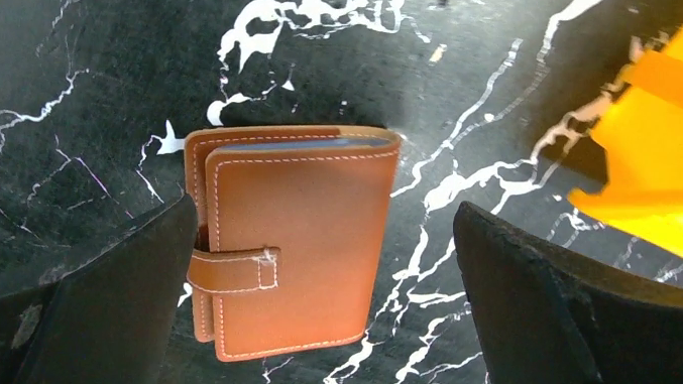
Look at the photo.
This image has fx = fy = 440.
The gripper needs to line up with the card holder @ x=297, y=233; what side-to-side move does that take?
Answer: Close to 1 centimetre to the left.
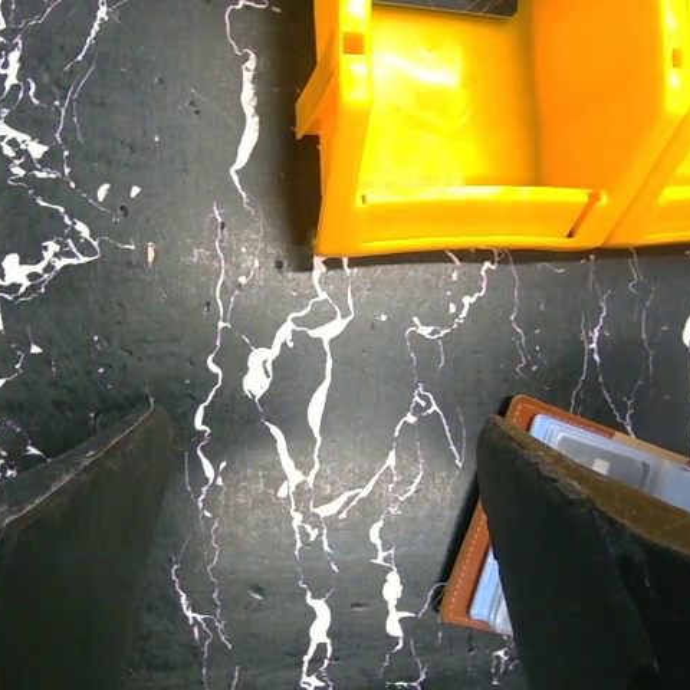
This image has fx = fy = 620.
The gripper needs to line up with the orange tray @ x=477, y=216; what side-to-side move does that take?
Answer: Close to 6 centimetres to the right.
